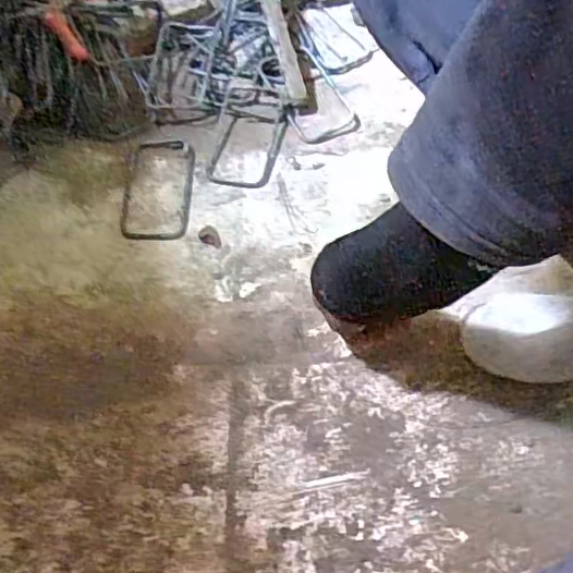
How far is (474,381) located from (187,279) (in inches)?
12.55

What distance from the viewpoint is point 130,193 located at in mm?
778

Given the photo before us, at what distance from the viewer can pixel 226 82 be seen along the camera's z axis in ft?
2.795

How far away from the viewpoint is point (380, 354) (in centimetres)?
65.4

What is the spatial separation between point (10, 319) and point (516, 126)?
551mm

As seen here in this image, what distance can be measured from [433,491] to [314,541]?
0.118 metres

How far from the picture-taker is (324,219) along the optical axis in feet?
2.476

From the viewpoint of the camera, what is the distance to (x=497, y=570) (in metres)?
0.551

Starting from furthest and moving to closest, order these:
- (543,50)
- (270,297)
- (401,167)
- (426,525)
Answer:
1. (270,297)
2. (426,525)
3. (401,167)
4. (543,50)

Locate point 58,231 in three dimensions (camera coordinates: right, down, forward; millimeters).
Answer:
(-258, -62, 742)

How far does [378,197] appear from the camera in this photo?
30.15 inches

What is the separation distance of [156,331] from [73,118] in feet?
0.988

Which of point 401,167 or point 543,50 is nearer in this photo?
point 543,50

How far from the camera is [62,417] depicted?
629 millimetres

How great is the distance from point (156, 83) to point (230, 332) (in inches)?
14.37

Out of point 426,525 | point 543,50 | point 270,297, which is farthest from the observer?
point 270,297

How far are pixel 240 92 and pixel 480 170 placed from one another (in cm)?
55.0

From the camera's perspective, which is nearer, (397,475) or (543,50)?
(543,50)

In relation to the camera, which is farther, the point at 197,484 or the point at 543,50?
the point at 197,484

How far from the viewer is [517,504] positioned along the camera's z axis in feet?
1.906

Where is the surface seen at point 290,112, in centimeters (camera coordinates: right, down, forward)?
(0.5, -22.1, 83.6)

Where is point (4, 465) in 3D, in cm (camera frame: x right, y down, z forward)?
(-26.1, 16.6, 60.3)

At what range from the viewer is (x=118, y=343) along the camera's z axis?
0.668m
